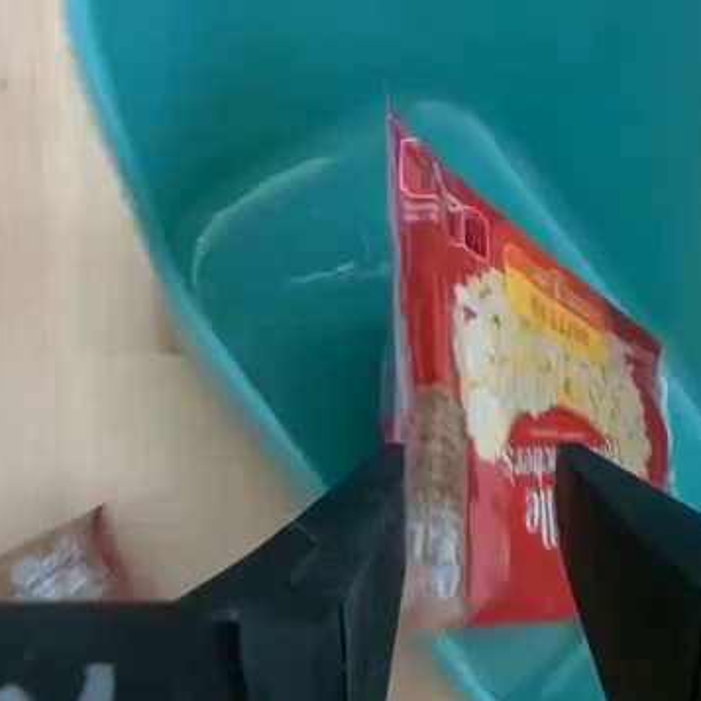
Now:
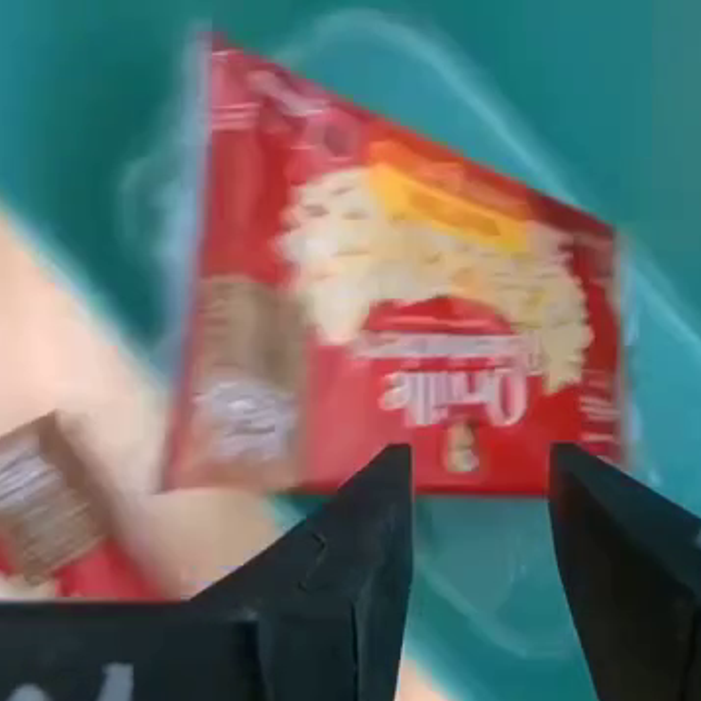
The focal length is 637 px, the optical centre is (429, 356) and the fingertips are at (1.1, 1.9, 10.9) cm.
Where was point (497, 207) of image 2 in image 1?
[585, 316]
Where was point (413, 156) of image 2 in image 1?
[527, 260]
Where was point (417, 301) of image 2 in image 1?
[540, 412]
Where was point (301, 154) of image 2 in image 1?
[456, 251]
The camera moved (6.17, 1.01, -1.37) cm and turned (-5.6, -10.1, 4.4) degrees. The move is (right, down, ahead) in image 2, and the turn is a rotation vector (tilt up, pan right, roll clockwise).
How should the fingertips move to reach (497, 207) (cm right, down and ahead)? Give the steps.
Same point in image 1: (585, 316)
Lens distortion: small
Corrected for the turn = (585, 316) rotated by (5.6, 10.1, -4.4) degrees = (707, 231)
Shift in x = 707 - 497 = 210 px
Pixels from centre = 707 - 429 = 278 px
Depth = (focal length × move right - pixels from centre × move ahead) / shift = (637 × 6.17 - 278 × (-1.37)) / 210 = (3930.29 - (-380.86)) / 210 = 4311.15 / 210 = 20.5 cm
Right of the camera = (x - centre x) × depth / focal length = (497 - 429) × 20.5 / 637 = 2.2 cm
Down from the camera = (y - centre y) × depth / focal length = (207 - 356) × 20.5 / 637 = -4.8 cm
From the fingertips = (right, down, depth) - fingertips = (2.2, -4.8, 20.5) - (1.1, 1.9, 10.9) = (1.1, -6.7, 9.6) cm
If I closed now, would that point be between the fingertips? no
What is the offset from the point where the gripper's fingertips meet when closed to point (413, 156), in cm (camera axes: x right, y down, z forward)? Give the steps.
Same point in image 1: (527, 260)
Lens distortion: small
Corrected for the turn = (527, 260) rotated by (5.6, 10.1, -4.4) degrees = (639, 177)
Shift in x = 639 - 413 = 226 px
Pixels from centre = 639 - 429 = 210 px
Depth = (focal length × move right - pixels from centre × move ahead) / shift = (637 × 6.17 - 210 × (-1.37)) / 226 = (3930.29 - (-287.7)) / 226 = 4217.99 / 226 = 18.7 cm
Right of the camera = (x - centre x) × depth / focal length = (413 - 429) × 18.7 / 637 = -0.5 cm
Down from the camera = (y - centre y) × depth / focal length = (156 - 356) × 18.7 / 637 = -5.9 cm
From the fingertips = (right, down, depth) - fingertips = (-0.5, -5.9, 18.7) - (1.1, 1.9, 10.9) = (-1.6, -7.8, 7.8) cm
If I closed now, would that point be between the fingertips? no
